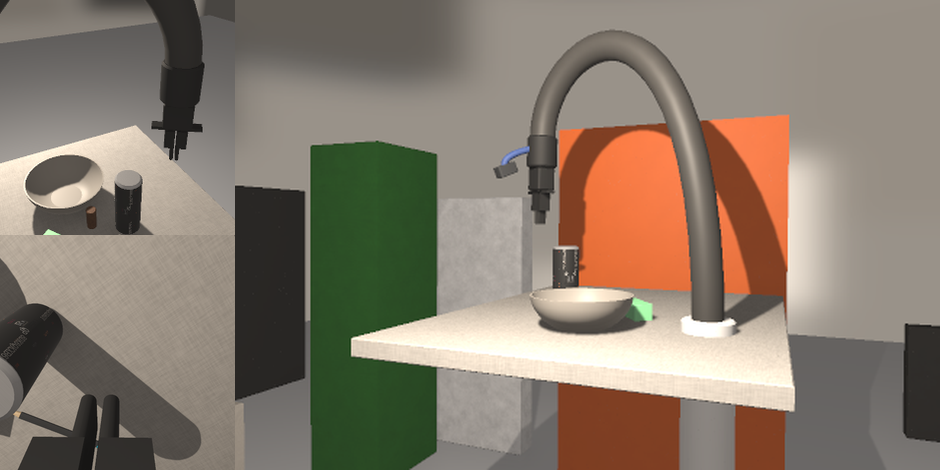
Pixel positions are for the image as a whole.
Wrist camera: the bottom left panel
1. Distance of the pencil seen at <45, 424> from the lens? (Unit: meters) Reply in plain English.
It's about 0.331 m away.
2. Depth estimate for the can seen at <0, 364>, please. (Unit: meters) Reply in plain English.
The camera is 0.161 m from the can seen at <0, 364>.
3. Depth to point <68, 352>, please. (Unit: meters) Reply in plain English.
Depth: 0.301 m.
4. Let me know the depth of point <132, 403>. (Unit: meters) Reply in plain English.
Close to 0.326 m.
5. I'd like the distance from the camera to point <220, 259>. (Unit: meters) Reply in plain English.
Roughly 0.260 m.
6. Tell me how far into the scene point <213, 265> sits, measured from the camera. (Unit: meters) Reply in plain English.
That's 0.262 m.
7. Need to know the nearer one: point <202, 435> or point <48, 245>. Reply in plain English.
Going with point <48, 245>.
